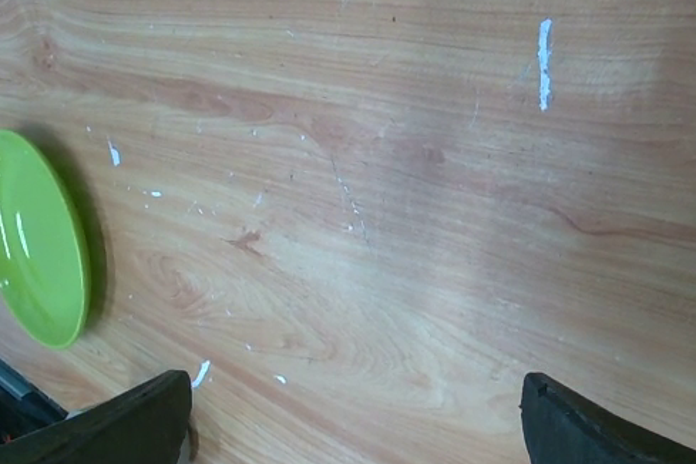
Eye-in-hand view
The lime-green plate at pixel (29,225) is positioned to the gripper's left.
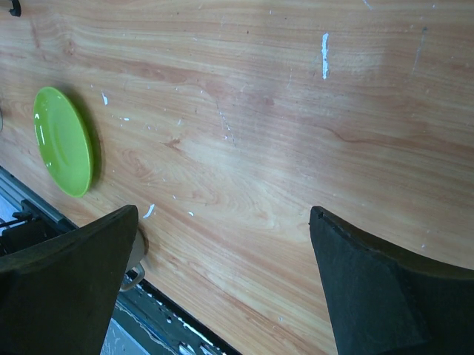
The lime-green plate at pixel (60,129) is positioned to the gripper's left.
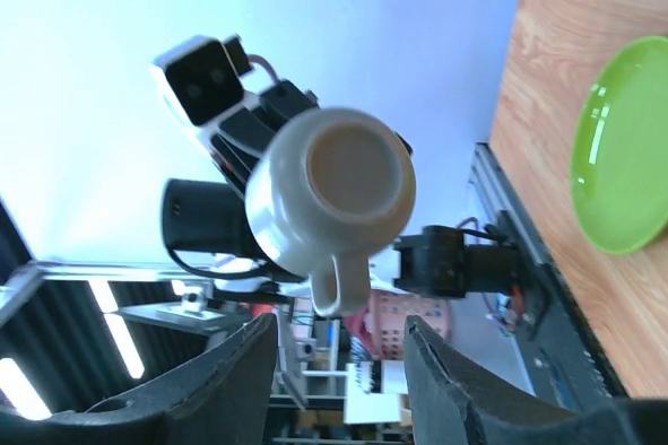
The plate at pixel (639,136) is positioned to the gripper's right.
